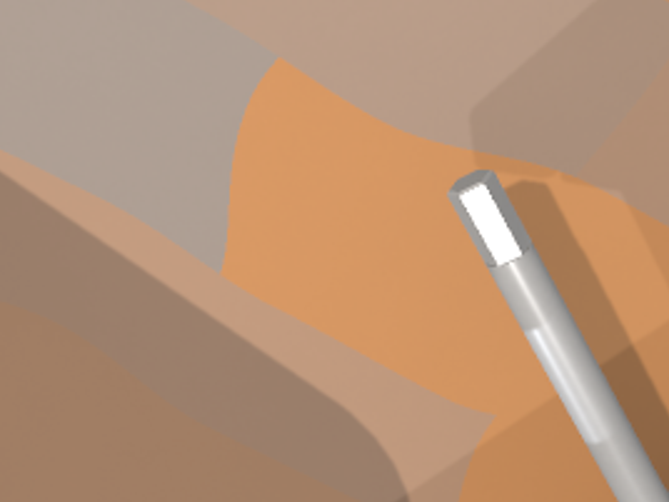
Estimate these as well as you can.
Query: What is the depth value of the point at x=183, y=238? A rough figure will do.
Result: 135 mm
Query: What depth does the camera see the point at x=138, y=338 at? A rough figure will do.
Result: 141 mm
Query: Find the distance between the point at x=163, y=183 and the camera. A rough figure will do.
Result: 132 mm
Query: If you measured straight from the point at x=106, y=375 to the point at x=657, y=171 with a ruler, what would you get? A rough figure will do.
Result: 79 mm
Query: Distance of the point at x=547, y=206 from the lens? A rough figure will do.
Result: 131 mm
